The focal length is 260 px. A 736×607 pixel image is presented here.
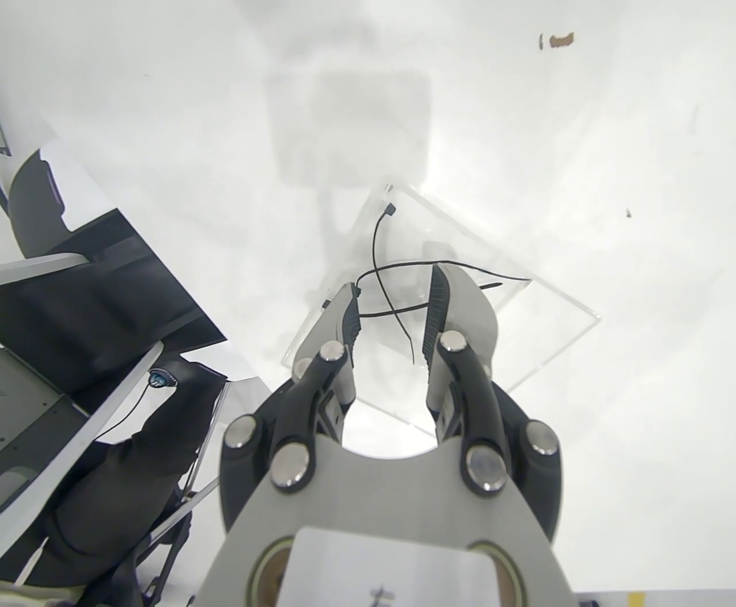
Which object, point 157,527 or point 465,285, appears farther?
point 157,527

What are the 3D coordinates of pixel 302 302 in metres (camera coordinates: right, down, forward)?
(-0.051, 0.010, 0.150)

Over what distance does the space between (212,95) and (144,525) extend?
941mm

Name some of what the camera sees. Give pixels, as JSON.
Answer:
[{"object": "clear plate", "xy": [518, 329]}]

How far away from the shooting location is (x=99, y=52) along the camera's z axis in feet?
0.340

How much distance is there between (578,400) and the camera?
0.551 ft

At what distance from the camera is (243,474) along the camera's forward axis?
6.1cm

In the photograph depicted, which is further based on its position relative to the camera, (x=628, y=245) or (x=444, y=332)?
(x=628, y=245)

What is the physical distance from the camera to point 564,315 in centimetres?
14.1

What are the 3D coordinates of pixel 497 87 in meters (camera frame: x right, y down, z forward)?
(0.042, -0.077, 0.100)

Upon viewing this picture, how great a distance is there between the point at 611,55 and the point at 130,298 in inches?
26.04

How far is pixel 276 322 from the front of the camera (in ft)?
0.518

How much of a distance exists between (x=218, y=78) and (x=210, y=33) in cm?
1.4

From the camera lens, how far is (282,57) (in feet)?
0.330

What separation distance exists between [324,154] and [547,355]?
16.5cm

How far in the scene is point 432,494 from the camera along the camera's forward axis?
53 mm

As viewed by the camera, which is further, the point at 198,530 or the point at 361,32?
the point at 198,530

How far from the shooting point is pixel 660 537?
0.231 m
